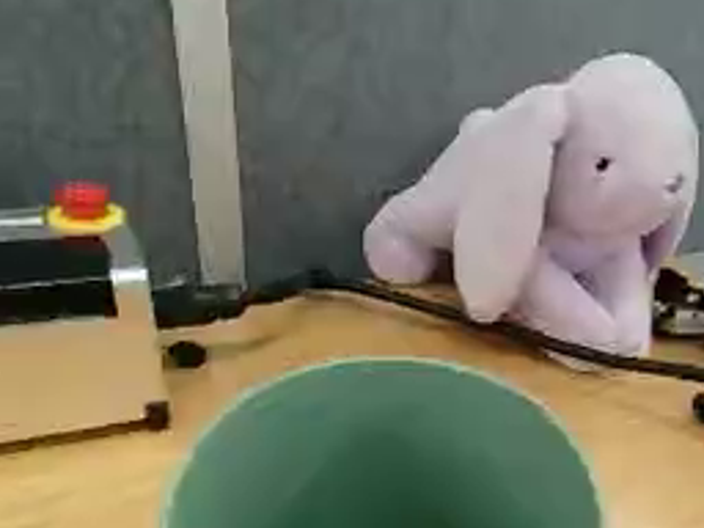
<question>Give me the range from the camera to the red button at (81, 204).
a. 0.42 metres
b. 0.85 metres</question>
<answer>a</answer>
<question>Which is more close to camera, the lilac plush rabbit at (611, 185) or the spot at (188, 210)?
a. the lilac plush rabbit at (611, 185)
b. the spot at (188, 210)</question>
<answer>a</answer>
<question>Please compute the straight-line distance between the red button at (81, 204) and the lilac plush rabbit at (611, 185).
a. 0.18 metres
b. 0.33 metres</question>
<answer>b</answer>
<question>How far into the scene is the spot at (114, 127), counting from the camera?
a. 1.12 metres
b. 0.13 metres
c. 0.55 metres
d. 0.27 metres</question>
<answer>c</answer>
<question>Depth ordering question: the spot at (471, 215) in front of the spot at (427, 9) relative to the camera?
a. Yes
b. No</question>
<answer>a</answer>
